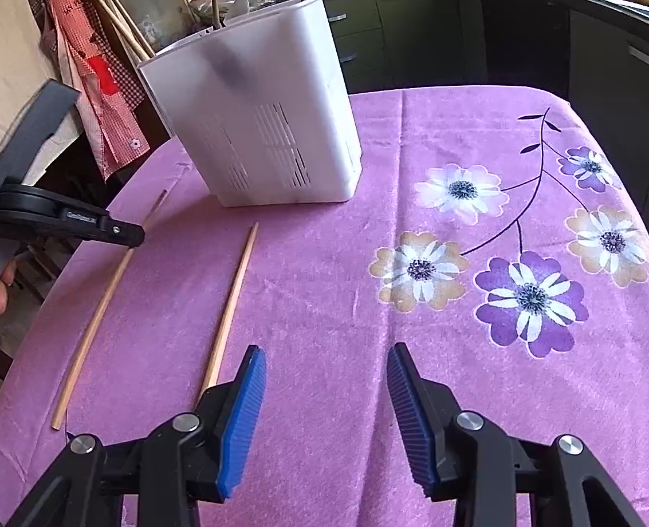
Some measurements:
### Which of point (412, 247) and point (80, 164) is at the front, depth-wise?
Should be point (412, 247).

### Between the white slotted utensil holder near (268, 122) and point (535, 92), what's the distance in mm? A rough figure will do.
Approximately 331 mm.

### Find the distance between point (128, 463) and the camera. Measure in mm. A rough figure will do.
Approximately 61 mm.

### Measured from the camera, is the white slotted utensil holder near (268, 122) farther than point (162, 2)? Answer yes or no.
No.

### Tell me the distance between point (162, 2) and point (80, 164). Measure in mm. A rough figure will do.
About 1114 mm.

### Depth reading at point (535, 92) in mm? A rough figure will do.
Depth: 335 mm.

